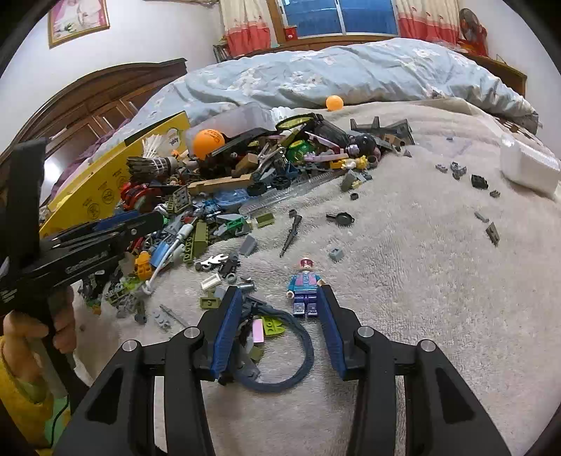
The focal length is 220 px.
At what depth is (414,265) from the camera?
0.411 feet

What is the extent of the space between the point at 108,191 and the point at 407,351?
1.421 feet

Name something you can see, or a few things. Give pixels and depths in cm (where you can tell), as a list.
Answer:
- blue-and-purple minifigure (305, 291): 12.9 cm
- yellow sleeve (20, 403)
- box (105, 189): 27.7 cm
- white foam block (529, 168)

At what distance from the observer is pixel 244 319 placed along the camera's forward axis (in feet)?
0.41

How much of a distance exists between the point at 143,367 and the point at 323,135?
264mm

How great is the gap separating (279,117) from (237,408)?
1.250ft

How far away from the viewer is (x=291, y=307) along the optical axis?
0.428ft

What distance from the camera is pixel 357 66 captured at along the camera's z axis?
0.43 meters

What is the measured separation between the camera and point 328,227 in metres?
0.17

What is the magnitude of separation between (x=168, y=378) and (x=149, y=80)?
1973mm

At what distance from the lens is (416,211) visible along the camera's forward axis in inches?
6.16

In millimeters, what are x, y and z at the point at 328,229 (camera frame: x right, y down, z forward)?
(38, -6, 168)

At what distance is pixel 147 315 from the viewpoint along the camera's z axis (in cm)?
14.7

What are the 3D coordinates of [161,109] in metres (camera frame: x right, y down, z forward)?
(-0.508, -0.542, 0.706)

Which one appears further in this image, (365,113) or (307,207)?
(365,113)

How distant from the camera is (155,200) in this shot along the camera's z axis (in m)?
0.25

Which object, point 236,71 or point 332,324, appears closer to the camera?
point 332,324

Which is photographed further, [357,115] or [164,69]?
[164,69]
